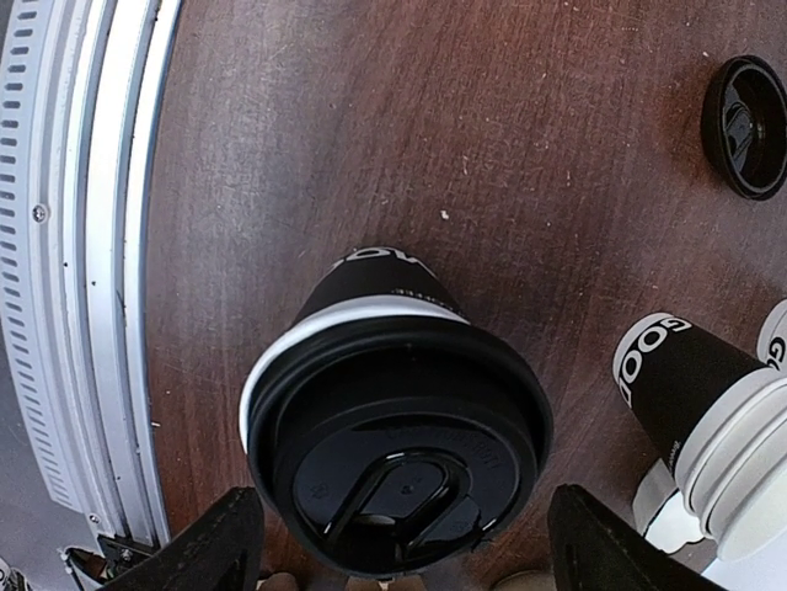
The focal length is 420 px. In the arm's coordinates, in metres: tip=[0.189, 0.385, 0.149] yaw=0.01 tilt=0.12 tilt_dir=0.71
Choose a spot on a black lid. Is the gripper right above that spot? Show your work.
Black lid: at (400, 431)
Spot straight below the gripper: (403, 490)
Offset right in the picture ≈ -0.001 m
Offset up in the picture ≈ 0.023 m
Picture right, in the arm's axes = (cos(yaw), sin(yaw)) = (cos(0.01), sin(0.01)) = (1.000, 0.010)
Picture up, in the arm's axes = (-sin(yaw), cos(yaw)) = (-0.010, 1.000)
Move = offset right * picture right + offset up * picture up = -0.001 * (1.000, 0.010) + 0.023 * (-0.010, 1.000) = (-0.001, 0.023) m
New position = tip + move = (0.189, 0.385) + (-0.001, 0.023) = (0.188, 0.408) m
Distance to move = sqrt((-0.001)^2 + 0.023^2) = 0.023 m
Lined up (within 0.02 m)? 0.023 >= 0.02, so no
